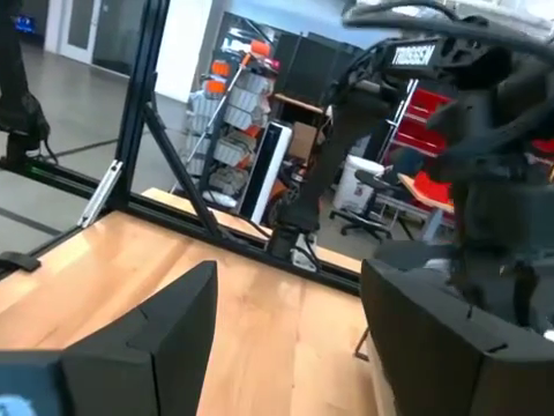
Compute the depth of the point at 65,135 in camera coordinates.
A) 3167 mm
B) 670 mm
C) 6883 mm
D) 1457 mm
A
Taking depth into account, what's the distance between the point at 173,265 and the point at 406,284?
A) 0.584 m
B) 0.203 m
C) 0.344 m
A
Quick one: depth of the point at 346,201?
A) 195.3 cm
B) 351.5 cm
B
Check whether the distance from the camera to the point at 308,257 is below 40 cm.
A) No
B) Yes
A
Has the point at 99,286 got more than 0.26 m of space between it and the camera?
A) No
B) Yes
B
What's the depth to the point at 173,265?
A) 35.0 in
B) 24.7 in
B
